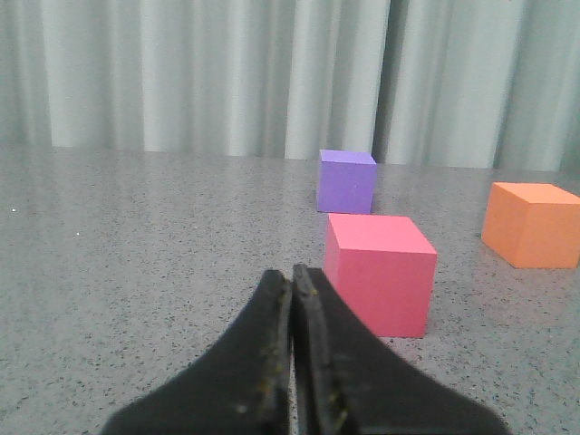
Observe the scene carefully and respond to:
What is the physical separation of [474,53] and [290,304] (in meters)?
0.724

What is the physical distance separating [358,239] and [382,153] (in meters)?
0.515

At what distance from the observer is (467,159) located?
771 mm

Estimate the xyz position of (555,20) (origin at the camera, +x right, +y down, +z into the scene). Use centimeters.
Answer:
(42.1, -28.1, 71.1)

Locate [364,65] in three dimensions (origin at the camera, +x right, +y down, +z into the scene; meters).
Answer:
(0.118, -0.210, 0.712)

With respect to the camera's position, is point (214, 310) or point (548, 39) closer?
point (214, 310)

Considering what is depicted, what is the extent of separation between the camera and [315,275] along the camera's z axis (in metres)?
0.115

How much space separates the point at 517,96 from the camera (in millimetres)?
763

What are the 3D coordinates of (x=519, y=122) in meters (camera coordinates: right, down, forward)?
(0.397, -0.129, 0.778)

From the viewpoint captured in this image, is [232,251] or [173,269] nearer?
[173,269]

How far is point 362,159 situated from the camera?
1.635 ft

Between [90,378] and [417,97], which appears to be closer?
[90,378]

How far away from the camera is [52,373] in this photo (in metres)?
0.237

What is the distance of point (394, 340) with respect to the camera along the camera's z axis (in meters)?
0.283

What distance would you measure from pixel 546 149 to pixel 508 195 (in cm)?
44.4

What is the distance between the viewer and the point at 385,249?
0.882 feet

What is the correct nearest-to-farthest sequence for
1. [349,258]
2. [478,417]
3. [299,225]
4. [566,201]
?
[478,417]
[349,258]
[566,201]
[299,225]

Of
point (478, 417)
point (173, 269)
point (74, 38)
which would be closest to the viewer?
point (478, 417)

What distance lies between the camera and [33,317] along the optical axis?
0.925ft

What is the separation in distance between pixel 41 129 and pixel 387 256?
66.7cm

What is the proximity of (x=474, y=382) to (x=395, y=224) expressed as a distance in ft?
0.352

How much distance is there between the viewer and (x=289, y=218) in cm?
47.5

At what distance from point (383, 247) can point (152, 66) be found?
0.545 metres
